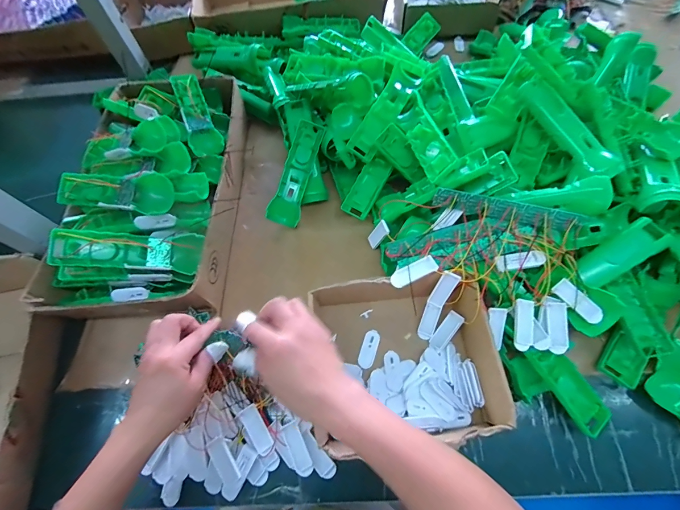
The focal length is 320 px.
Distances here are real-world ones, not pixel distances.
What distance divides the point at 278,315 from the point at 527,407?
0.324m

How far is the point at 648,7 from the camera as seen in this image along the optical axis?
2.363ft

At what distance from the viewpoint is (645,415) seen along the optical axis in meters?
0.382

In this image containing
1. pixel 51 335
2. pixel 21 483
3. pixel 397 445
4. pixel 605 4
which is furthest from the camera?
pixel 605 4

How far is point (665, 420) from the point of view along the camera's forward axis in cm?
37.9

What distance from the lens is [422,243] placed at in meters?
0.414

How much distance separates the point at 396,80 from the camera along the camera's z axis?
495 mm

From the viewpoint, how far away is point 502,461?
1.221ft

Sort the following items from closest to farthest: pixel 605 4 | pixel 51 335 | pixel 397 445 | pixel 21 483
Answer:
pixel 397 445 → pixel 21 483 → pixel 51 335 → pixel 605 4

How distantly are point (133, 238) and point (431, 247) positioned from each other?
372mm

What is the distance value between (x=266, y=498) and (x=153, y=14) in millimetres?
1097

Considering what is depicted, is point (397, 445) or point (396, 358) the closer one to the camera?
point (397, 445)

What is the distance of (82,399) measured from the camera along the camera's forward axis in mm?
418

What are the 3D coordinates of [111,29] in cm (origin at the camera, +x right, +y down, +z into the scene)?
(-44.4, -43.9, 62.4)

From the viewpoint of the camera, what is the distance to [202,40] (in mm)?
660

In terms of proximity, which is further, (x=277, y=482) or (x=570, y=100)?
(x=570, y=100)

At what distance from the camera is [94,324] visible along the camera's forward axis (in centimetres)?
45.2

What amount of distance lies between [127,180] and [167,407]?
280mm

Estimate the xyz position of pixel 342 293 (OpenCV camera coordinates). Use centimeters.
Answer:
(0.4, 5.3, 44.7)

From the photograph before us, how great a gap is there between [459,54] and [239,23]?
48.2cm

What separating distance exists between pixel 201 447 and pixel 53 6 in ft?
3.626

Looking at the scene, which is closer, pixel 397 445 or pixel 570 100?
pixel 397 445

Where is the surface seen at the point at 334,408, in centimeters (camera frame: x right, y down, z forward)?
(-0.5, 13.1, 27.4)
